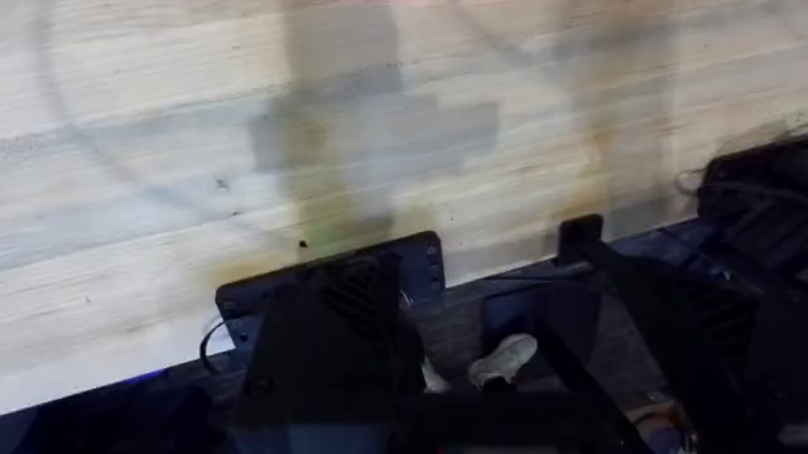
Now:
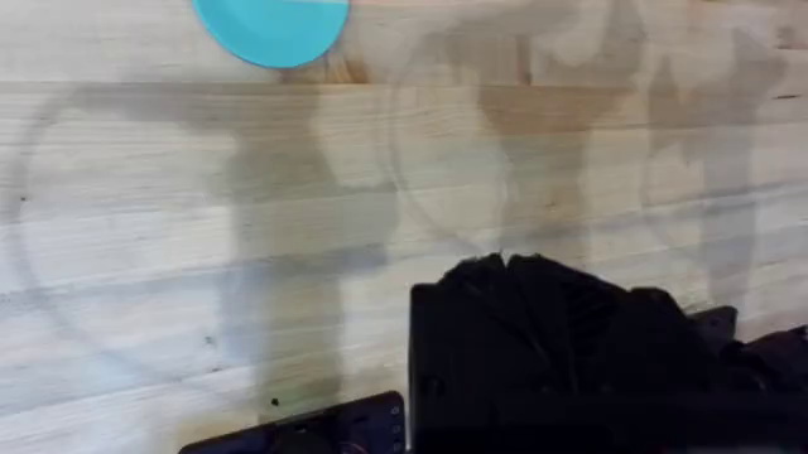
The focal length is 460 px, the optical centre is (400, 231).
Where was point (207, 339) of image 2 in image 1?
[219, 183]
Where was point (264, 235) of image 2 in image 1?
[258, 59]
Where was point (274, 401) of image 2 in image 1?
[302, 243]
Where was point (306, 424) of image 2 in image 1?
[337, 265]
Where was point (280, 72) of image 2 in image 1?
out of view
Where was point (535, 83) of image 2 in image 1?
out of view
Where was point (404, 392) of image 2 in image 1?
[442, 233]
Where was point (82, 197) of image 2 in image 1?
[37, 23]
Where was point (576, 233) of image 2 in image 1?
[661, 33]
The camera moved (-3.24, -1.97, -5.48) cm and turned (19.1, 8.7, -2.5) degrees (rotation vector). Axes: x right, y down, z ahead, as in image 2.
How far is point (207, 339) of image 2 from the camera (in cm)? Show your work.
Match in image 1: (219, 183)
Lens distortion: small
Without the rotation = (219, 183) rotated by (-19.1, -8.7, 2.5) degrees = (127, 331)
Parallax in x = 127 - 207 = -80 px
Pixels from centre = 127 - 400 = -273 px
Depth = (focal length · move right - pixels from centre · move ahead) / parallax = (460 · (-3.24) - (-273) · (-5.48)) / (-80) = (-1490.4 - 1496.04) / (-80) = -2986.44 / (-80) = 37.3 cm
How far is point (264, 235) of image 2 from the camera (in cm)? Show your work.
Match in image 1: (258, 59)
Lens distortion: small
Without the rotation = (258, 59) rotated by (-19.1, -8.7, 2.5) degrees = (194, 208)
Parallax in x = 194 - 264 = -70 px
Pixels from centre = 194 - 400 = -206 px
Depth = (focal length · move right - pixels from centre · move ahead) / parallax = (460 · (-3.24) - (-206) · (-5.48)) / (-70) = (-1490.4 - 1128.88) / (-70) = -2619.28 / (-70) = 37.4 cm
